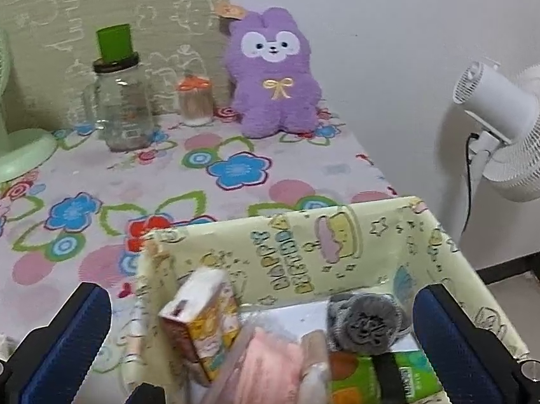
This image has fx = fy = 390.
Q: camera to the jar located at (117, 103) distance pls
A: The camera is 53.6 centimeters from the jar located at (117, 103).
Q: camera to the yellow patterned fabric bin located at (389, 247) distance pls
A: The camera is 28.2 centimeters from the yellow patterned fabric bin located at (389, 247).
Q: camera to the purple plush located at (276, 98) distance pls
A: The camera is 56.6 centimeters from the purple plush located at (276, 98).
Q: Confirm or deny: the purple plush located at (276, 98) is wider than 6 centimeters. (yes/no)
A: Yes.
